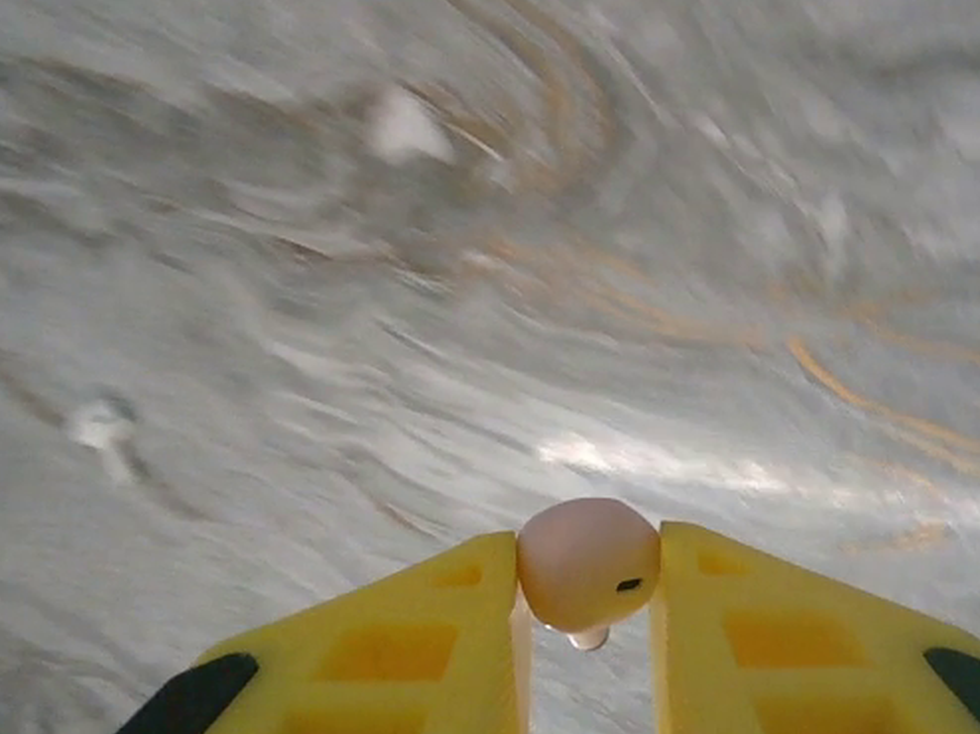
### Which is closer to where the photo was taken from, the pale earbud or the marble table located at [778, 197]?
the pale earbud

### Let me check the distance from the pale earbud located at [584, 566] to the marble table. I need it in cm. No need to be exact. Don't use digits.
ten centimetres

